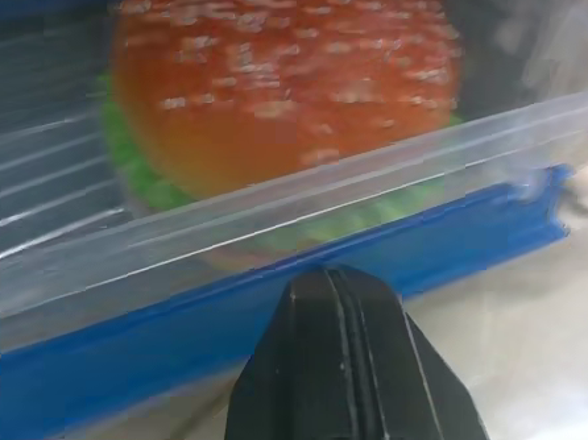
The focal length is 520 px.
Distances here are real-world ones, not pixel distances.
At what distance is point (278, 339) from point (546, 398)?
0.437 feet

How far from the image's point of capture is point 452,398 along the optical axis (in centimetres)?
6.3

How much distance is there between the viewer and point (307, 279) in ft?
0.262

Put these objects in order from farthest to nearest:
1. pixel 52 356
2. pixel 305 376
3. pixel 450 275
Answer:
pixel 450 275 > pixel 52 356 > pixel 305 376

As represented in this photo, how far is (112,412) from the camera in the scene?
0.387 ft

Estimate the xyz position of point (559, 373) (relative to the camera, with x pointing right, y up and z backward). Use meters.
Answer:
(0.090, -0.052, -0.170)

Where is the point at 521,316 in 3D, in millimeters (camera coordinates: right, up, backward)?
(83, -36, -187)

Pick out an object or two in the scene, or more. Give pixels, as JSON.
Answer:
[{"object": "clear lid", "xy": [269, 216]}]

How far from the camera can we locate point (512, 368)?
0.172 m

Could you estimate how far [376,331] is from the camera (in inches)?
2.76

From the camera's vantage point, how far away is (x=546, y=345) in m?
0.178

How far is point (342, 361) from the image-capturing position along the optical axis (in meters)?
0.064

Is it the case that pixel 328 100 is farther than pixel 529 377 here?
No

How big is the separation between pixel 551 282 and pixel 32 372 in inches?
7.07

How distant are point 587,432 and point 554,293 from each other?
0.055 metres

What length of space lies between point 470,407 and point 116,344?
0.074m

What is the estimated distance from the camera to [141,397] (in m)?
0.120

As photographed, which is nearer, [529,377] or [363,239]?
[363,239]
